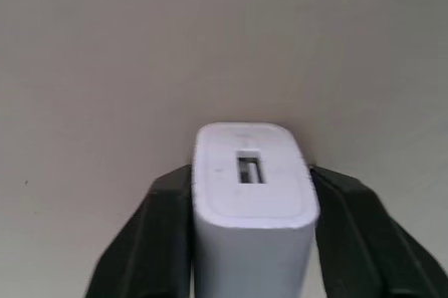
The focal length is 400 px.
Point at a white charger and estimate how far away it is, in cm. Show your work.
Pixel: (252, 247)
Endpoints: (195, 250), (310, 250)
Size in the image = 310 - 195 = 115 px
True size ≈ 2.3 cm
Depth = focal length * true size / size in the image = 400 * 2.3 / 115 = 8.0 cm
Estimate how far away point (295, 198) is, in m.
0.078
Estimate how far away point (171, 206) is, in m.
0.081
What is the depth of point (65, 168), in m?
0.102
